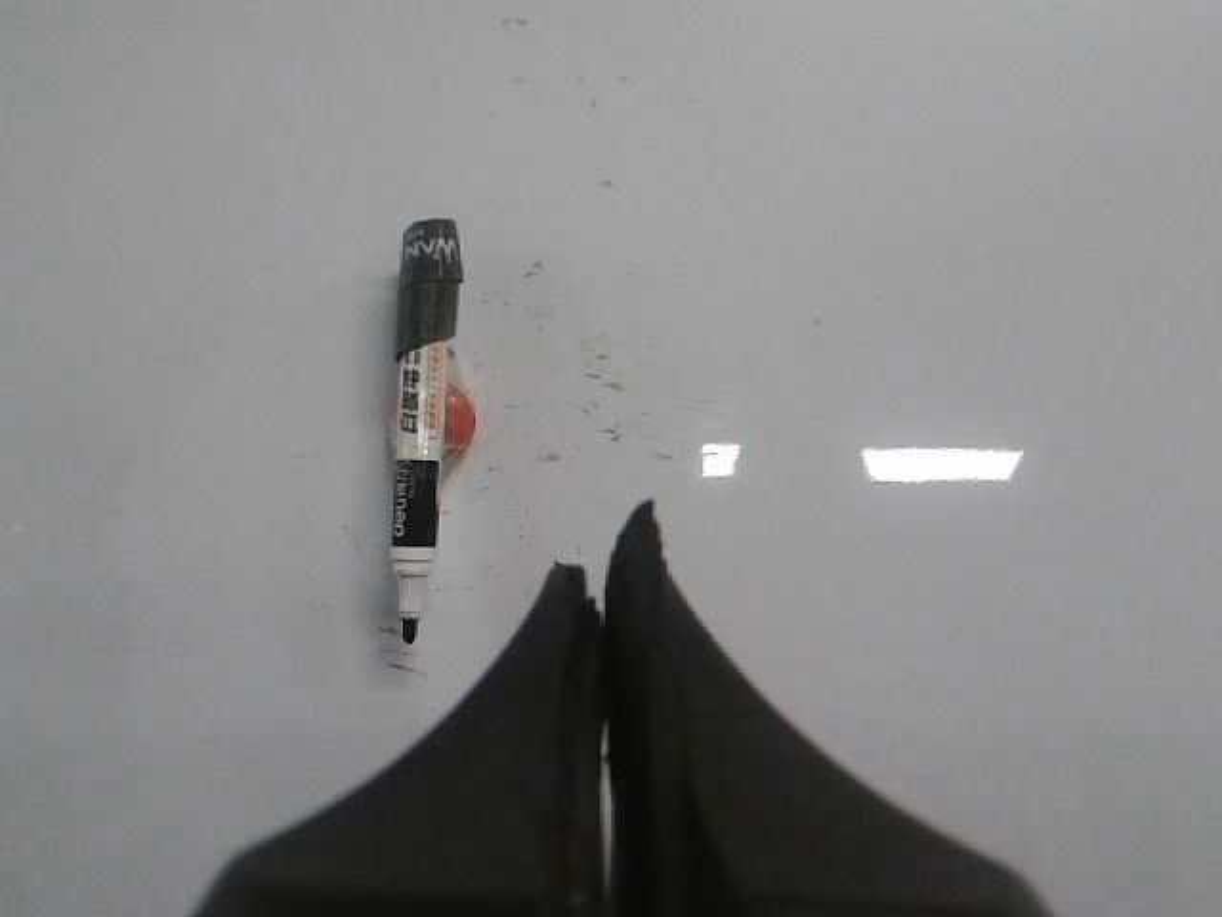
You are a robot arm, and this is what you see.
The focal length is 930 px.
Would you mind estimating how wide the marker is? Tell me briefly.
Looks like 1.6 centimetres.
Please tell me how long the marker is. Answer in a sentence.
It's 14.0 centimetres long.
